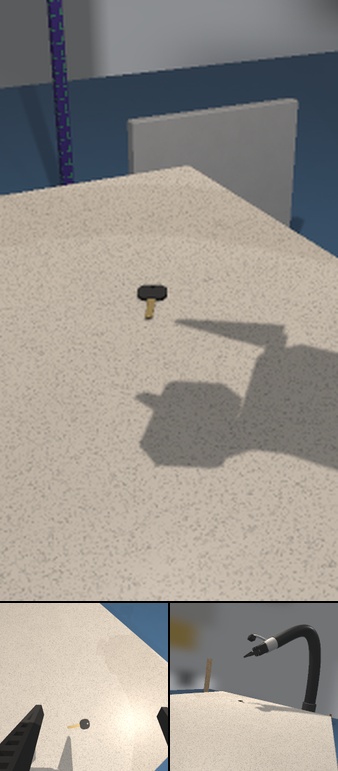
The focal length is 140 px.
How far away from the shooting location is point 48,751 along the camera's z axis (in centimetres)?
32.3

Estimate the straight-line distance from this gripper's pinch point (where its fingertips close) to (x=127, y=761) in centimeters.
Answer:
27.4

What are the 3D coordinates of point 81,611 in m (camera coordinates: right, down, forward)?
(-0.009, -0.236, 0.440)

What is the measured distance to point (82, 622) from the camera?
0.43 m

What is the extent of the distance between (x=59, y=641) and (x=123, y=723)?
28.4cm

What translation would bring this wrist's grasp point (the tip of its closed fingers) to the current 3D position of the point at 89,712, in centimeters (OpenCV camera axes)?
(0.3, 4.6, 25.2)

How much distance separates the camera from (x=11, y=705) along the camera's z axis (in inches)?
14.22

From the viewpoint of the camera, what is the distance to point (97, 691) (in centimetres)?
35.9

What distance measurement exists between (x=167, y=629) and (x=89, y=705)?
1.48 m

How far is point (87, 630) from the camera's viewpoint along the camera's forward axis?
0.42 meters

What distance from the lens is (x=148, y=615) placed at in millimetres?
1466

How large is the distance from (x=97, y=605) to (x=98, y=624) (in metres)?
0.07

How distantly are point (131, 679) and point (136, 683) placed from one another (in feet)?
0.05

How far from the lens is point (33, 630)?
0.43 m

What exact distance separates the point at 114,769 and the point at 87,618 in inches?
16.12

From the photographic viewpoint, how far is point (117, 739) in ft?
1.06

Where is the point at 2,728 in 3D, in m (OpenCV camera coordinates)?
(-0.195, 0.100, 0.346)

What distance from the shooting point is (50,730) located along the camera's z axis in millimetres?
337

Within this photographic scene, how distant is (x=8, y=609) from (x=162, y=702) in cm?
53.3

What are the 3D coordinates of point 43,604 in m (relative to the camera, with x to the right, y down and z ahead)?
(-0.131, -0.264, 0.456)
